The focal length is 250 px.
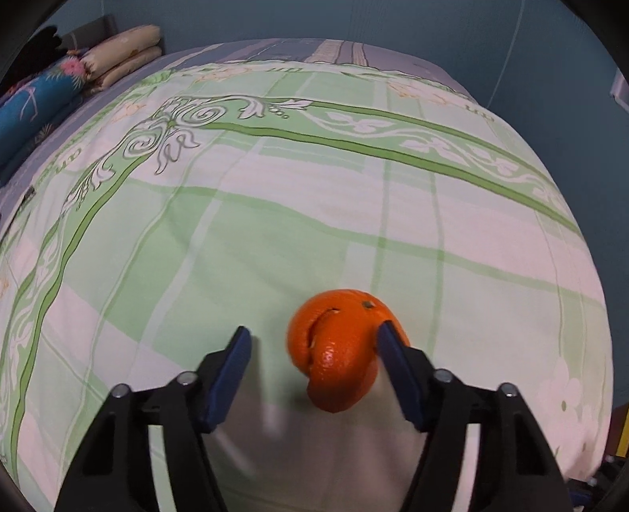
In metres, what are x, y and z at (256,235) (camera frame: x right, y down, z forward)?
(-0.038, -0.014, 0.157)

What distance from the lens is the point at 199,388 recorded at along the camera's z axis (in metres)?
0.07

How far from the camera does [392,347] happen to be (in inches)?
3.53

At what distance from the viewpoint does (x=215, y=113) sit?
0.25m

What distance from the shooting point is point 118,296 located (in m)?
0.13

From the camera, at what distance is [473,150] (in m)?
0.22

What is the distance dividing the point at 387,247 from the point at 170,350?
149 mm

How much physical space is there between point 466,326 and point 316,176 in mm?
156

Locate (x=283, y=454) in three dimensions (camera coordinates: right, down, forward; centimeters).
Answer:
(-1.5, 9.5, 8.9)

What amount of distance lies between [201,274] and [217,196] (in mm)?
66

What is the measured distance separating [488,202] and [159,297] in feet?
0.91

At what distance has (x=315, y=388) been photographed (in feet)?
0.31

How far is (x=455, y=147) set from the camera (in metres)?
0.23

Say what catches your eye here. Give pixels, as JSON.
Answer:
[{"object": "blue flowered cushion", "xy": [31, 104]}, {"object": "teal wall", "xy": [433, 25]}]

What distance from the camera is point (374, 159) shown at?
208mm

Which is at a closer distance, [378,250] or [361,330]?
[361,330]

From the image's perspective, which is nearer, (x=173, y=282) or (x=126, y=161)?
(x=173, y=282)

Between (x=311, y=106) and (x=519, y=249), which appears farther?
(x=311, y=106)
